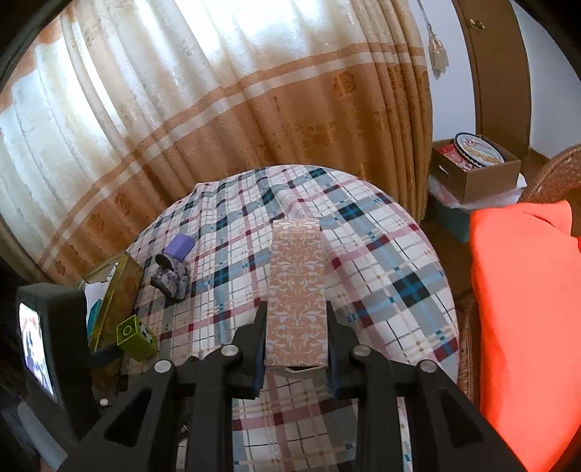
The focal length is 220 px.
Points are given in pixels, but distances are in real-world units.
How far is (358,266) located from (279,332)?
11.2 cm

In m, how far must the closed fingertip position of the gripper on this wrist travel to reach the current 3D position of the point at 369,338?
0.056

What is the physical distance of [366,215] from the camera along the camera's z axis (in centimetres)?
21.6

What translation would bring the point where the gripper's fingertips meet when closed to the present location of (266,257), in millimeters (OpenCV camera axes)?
(-30, -29, 110)

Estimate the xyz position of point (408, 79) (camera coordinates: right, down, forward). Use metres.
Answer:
(0.348, -0.515, 0.457)

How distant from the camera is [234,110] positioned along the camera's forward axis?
45.8 centimetres

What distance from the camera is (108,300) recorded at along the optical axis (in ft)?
0.728

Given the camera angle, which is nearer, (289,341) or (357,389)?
(357,389)

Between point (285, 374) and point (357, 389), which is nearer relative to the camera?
point (357, 389)

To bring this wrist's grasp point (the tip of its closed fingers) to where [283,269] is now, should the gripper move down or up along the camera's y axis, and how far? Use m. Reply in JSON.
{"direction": "up", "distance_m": 0.027}

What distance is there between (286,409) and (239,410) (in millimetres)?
41

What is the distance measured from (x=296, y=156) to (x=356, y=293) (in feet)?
1.781

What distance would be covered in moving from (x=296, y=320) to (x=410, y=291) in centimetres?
10.2

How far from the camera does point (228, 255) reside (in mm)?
268

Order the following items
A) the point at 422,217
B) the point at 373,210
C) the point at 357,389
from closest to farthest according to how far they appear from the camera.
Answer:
the point at 357,389
the point at 373,210
the point at 422,217

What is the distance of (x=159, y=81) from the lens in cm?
35.9

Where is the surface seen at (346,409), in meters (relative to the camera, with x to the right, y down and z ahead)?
(0.033, 0.099, 0.110)

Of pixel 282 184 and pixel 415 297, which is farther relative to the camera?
pixel 282 184

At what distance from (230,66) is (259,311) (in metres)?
0.593

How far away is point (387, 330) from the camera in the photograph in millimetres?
136

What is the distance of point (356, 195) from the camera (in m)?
0.244

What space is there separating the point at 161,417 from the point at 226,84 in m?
0.611

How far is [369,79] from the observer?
461mm

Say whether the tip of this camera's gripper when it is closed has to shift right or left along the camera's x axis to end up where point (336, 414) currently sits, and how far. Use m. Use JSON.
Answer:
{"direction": "right", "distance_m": 0.026}

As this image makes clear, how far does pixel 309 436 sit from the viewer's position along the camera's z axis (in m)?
0.105

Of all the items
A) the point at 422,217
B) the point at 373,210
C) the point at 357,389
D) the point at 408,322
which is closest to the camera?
the point at 357,389

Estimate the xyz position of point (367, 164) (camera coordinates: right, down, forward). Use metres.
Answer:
(0.263, -0.306, 0.723)
